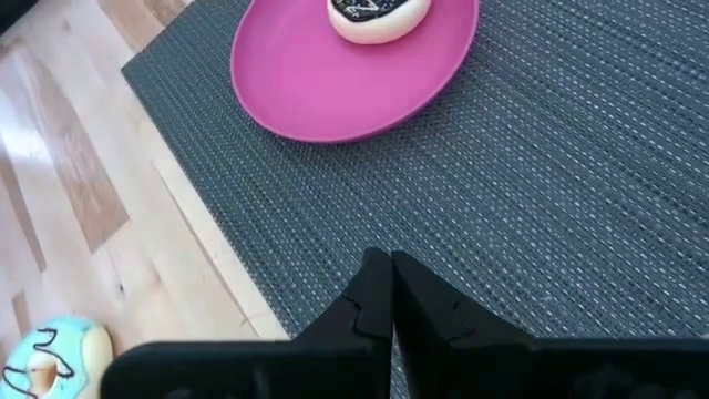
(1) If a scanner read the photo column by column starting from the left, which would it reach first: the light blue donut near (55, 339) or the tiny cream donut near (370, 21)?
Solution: the light blue donut
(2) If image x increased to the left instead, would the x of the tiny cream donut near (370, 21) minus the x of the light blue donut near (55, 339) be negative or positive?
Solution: negative
